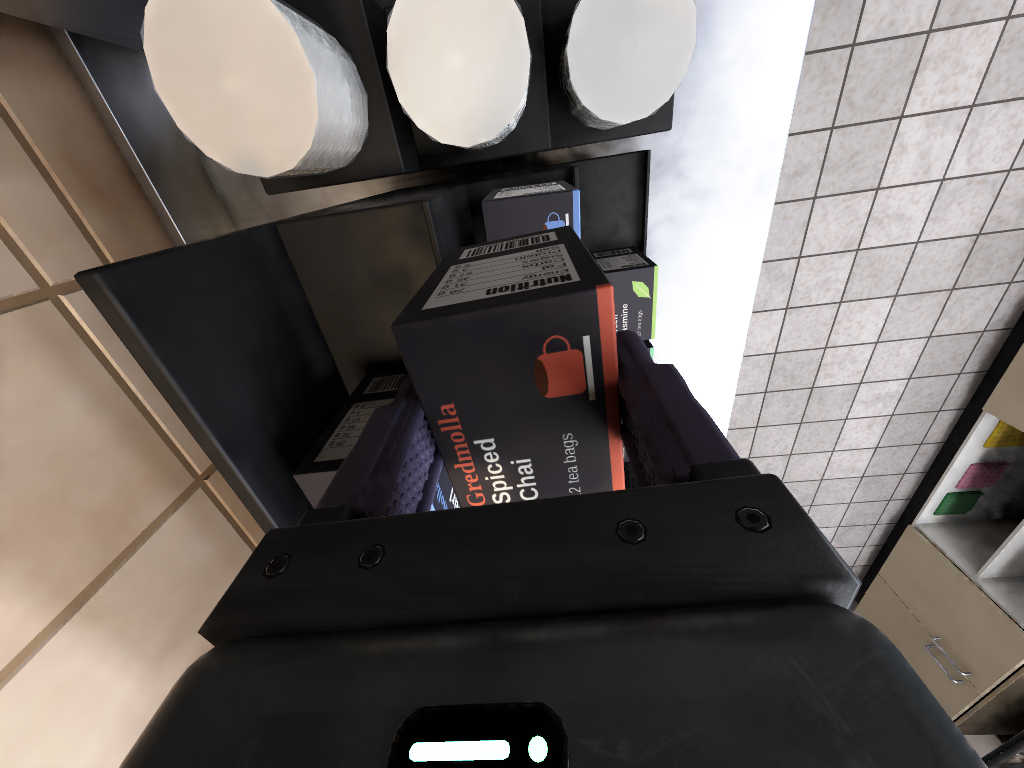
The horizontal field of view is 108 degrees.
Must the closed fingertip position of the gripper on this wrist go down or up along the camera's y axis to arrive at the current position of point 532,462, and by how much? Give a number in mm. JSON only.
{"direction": "down", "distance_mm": 31}

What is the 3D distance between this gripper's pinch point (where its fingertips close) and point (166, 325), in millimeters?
151

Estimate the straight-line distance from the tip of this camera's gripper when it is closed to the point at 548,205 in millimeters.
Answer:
151

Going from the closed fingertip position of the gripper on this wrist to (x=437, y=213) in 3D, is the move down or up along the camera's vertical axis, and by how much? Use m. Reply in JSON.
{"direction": "up", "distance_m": 0.100}

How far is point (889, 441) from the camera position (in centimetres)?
181.5

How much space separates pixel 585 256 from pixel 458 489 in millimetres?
97

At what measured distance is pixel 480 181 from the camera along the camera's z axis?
335 millimetres

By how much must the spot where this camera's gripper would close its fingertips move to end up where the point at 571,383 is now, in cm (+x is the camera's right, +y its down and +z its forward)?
(1.4, 0.2, -3.7)

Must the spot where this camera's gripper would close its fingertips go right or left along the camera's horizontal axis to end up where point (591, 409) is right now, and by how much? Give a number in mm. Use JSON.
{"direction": "right", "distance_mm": 21}

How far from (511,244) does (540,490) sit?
0.11 m

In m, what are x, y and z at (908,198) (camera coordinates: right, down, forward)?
(1.356, -0.634, 1.272)

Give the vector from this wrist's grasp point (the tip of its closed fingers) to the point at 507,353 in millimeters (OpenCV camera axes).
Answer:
(-6, -7, -42)

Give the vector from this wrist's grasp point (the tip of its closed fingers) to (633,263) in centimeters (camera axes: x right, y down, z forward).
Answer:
(13.3, -13.4, 26.9)

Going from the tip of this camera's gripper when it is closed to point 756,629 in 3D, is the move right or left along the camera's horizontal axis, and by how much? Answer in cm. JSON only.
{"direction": "right", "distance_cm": 2.3}

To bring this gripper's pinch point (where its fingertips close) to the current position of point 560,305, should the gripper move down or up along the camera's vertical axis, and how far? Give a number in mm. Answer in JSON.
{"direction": "up", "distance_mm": 19}

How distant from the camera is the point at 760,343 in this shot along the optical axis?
156.6cm

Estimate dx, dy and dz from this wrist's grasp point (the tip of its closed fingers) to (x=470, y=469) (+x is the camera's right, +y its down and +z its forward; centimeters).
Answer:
(-2.0, 3.4, -1.7)

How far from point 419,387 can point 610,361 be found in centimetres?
6.0

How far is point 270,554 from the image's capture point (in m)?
0.07

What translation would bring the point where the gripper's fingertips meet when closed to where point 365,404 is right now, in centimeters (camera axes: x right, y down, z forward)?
(-9.9, 1.6, 8.5)
